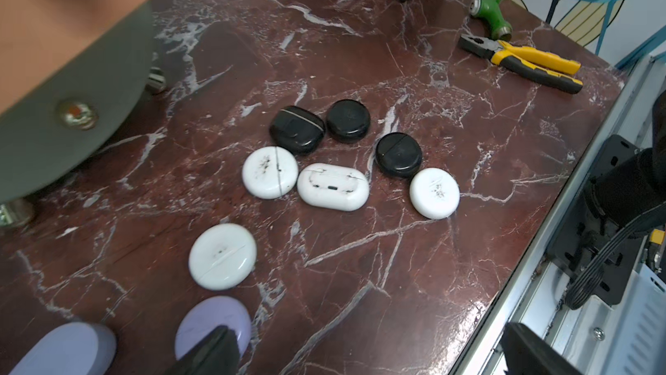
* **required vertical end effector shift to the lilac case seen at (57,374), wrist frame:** 92 mm down.
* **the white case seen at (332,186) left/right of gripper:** Left.
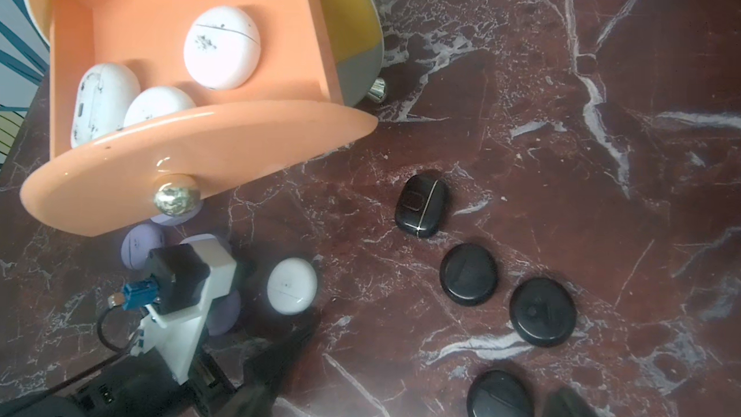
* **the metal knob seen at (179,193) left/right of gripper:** Left.
